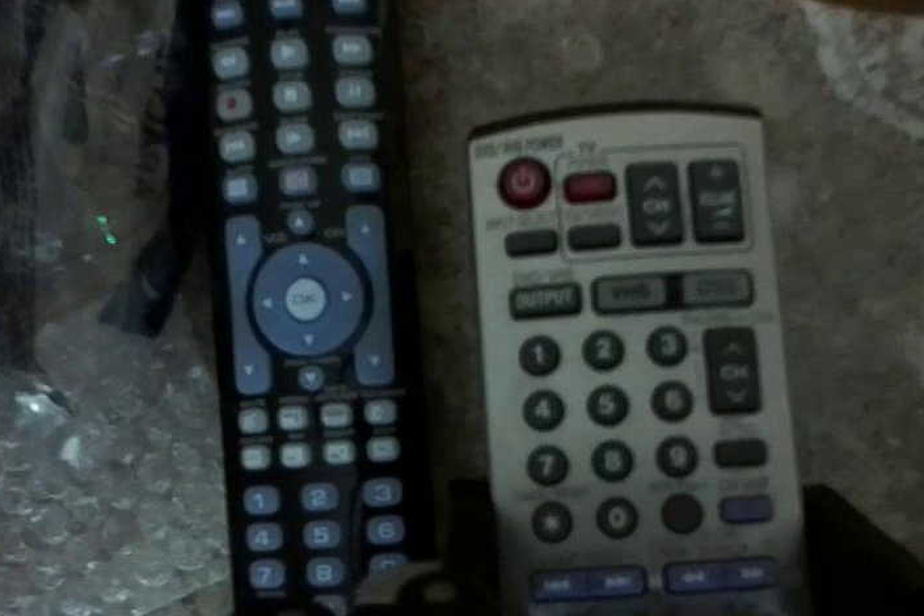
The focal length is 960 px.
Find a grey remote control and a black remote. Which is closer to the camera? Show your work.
Grey remote control: at (642, 456), depth ≈ 15.2 cm
Black remote: at (292, 8), depth ≈ 21.4 cm
Depths: 15.2 < 21.4
Closer to the camera: grey remote control
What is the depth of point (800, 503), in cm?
15.1
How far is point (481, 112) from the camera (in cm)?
23.4
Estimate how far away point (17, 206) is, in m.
0.226
